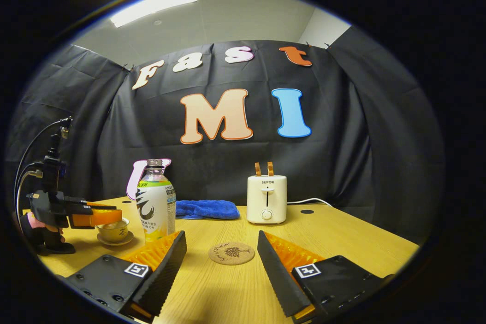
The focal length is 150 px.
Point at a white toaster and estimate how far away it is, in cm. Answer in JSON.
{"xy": [266, 199], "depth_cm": 41.6}
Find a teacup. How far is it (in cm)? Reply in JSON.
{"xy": [113, 231], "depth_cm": 20.6}
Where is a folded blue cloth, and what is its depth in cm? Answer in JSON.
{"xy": [206, 209], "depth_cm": 53.6}
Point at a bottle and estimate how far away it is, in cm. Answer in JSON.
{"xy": [156, 207], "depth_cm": 18.1}
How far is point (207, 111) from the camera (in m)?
0.74
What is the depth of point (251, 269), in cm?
19.8
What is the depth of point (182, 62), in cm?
84.1
